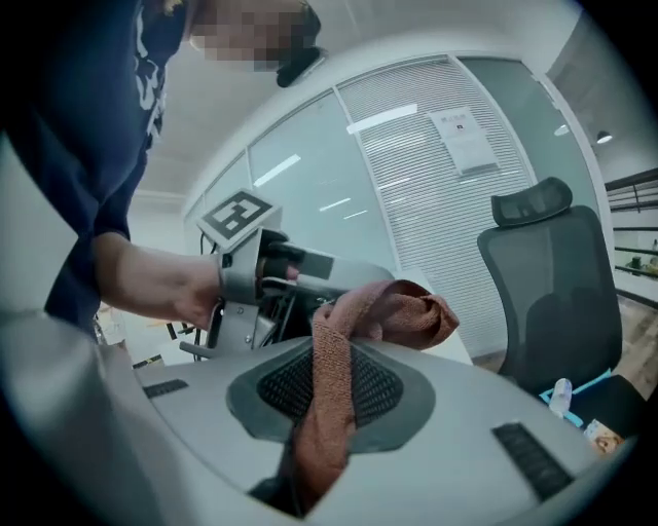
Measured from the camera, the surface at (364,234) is 102.3 cm away.
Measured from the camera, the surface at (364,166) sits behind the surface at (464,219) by 20.0 cm.
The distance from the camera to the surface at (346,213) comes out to 105.1 cm.
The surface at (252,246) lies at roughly 11.6 cm from the camera.
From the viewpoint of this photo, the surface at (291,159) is 117.2 cm away.
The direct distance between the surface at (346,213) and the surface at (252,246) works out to 100.7 cm.
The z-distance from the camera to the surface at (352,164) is 98.6 cm.
